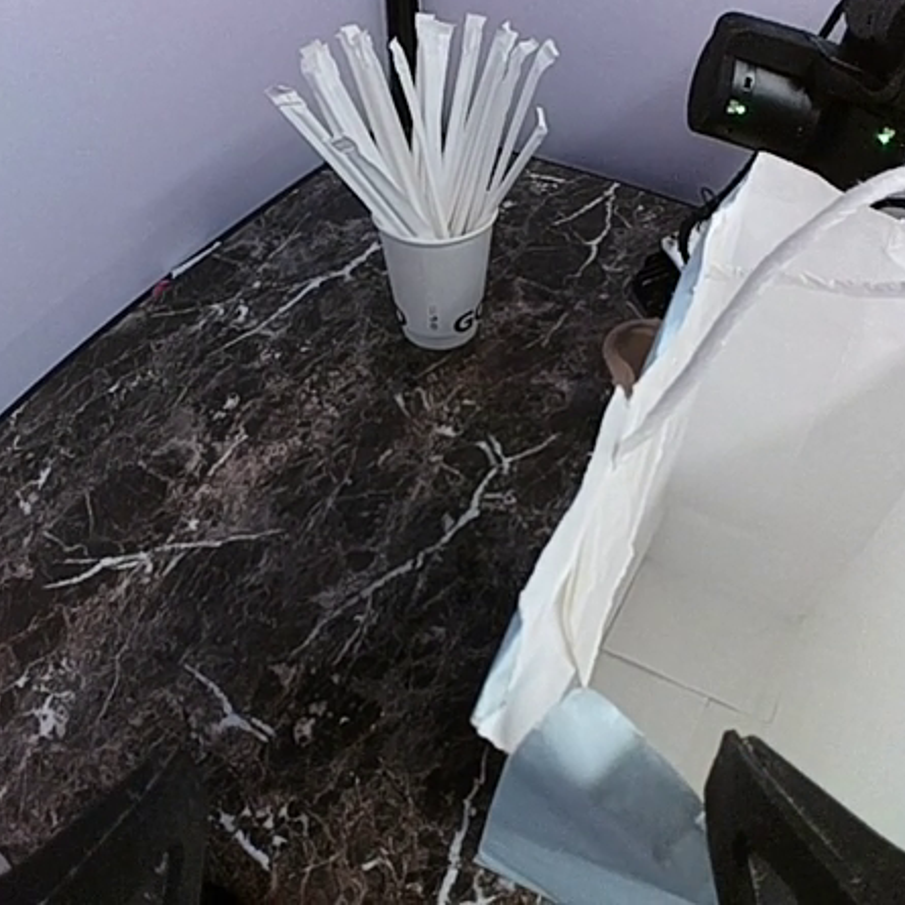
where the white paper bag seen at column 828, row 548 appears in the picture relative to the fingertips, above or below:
above
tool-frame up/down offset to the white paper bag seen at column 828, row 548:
down 4.0 inches
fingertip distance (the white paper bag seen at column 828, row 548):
11.7 inches
